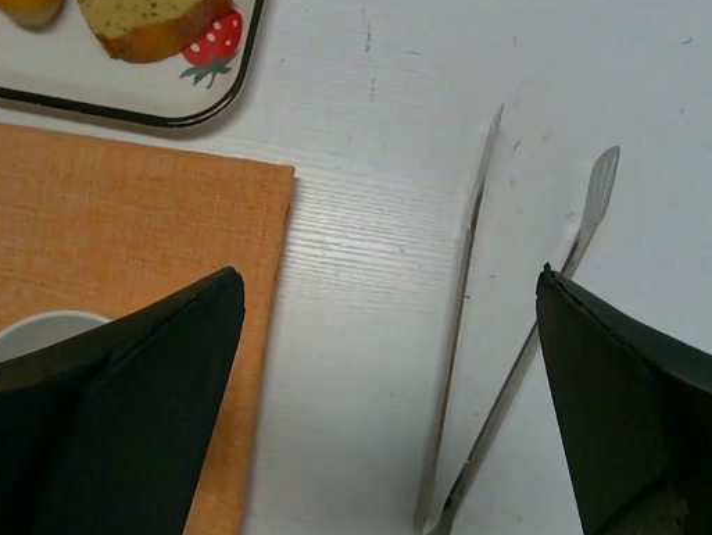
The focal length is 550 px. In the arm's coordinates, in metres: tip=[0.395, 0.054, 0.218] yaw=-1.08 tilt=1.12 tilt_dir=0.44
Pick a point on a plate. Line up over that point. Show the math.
Plate: at (58, 67)
Where the gripper would land: (367, 320)
Gap right in the image: about -0.203 m
Gap up in the image: about 0.156 m
Image right, in the arm's axes = (cos(yaw), sin(yaw)) = (cos(-1.08), sin(-1.08)) = (0.471, -0.882)
Image up, in the arm's axes = (-sin(yaw), cos(yaw)) = (0.882, 0.471)
Move = gap right * image right + gap up * image up = -0.203 * (0.471, -0.882) + 0.156 * (0.882, 0.471) = (0.042, 0.253) m
Goal = tip + move = (0.395, 0.054) + (0.042, 0.253) = (0.437, 0.307) m
Distance to move = sqrt(0.042^2 + 0.253^2) = 0.256 m
Lined up to begin with (within 0.02 m)? 0.256 >= 0.02, so no
